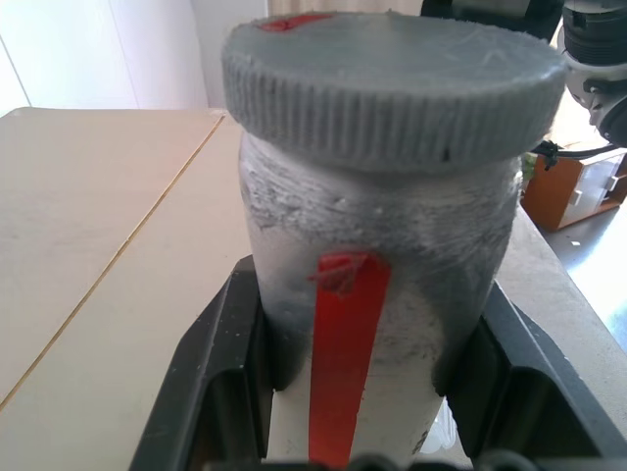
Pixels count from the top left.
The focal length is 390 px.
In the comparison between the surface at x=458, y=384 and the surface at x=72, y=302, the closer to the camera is the surface at x=458, y=384.
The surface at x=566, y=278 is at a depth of thirty-one centimetres.
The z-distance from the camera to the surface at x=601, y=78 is twenty-four centimetres.
